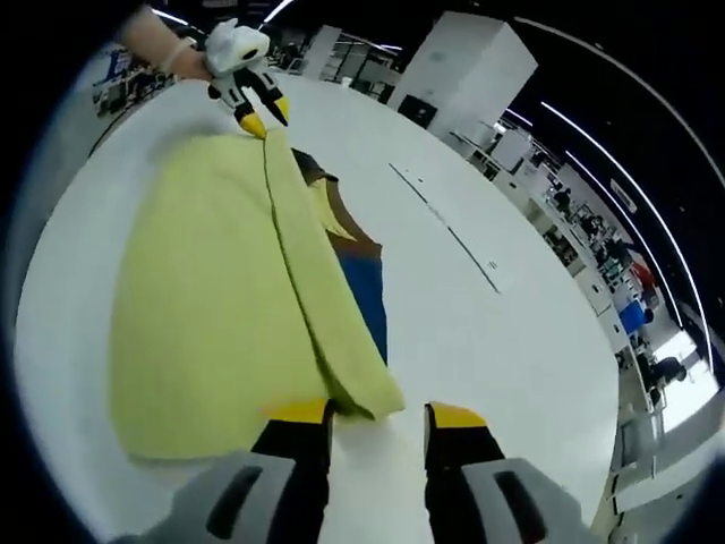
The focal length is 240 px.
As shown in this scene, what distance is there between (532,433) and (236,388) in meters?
0.253

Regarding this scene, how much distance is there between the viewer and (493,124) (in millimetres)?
2204

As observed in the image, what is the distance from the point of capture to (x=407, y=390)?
0.147 metres

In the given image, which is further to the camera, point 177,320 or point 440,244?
point 440,244

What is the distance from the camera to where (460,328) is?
0.206 m

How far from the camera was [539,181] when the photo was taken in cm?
156.6

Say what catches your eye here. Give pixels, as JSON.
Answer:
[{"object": "white pillar", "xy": [470, 68]}]

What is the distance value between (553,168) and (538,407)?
20.553 feet

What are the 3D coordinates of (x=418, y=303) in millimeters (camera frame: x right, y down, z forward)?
(37, 11, 200)

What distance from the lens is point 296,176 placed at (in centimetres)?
22.2

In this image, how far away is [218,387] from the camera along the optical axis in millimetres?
94

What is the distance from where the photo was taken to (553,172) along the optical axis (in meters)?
3.962

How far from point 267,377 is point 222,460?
0.064 m

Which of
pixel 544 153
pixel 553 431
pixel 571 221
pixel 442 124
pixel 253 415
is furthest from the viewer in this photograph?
pixel 544 153

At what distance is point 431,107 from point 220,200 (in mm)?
2572

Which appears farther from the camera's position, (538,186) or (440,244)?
(538,186)

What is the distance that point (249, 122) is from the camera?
0.745 ft

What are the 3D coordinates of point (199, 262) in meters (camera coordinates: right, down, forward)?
(-0.117, -0.019, 0.128)
